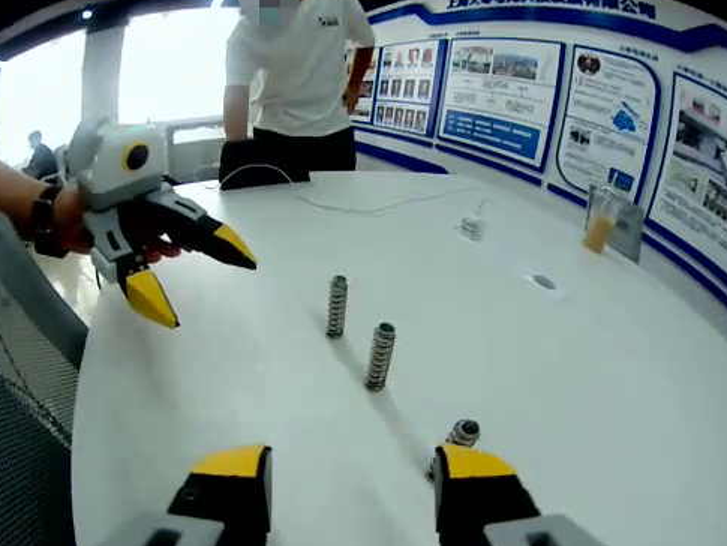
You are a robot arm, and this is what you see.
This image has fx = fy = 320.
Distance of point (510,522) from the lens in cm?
5.2
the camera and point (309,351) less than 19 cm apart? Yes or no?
no
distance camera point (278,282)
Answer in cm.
35.2
